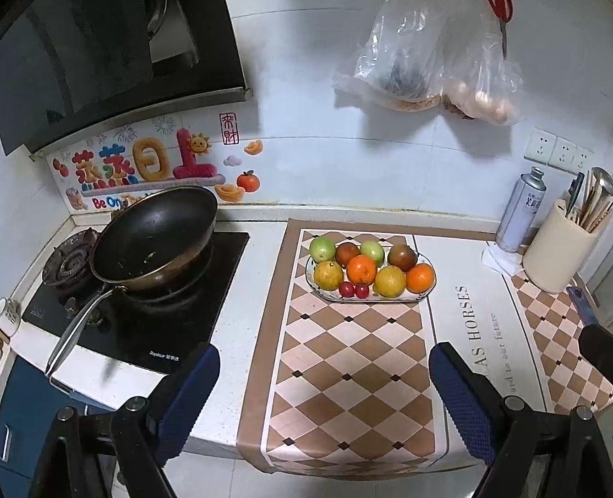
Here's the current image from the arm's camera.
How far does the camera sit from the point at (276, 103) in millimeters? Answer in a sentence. The depth is 567 mm.
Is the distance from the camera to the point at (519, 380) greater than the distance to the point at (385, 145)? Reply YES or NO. NO
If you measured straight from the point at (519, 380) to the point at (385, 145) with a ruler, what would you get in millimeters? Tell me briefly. Around 587 mm, point to point.
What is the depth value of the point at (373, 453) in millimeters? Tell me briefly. 333 mm or so.
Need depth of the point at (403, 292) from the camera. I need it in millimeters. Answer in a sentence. Its depth is about 558 mm.
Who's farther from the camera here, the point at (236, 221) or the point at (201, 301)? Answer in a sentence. The point at (236, 221), it's more distant.
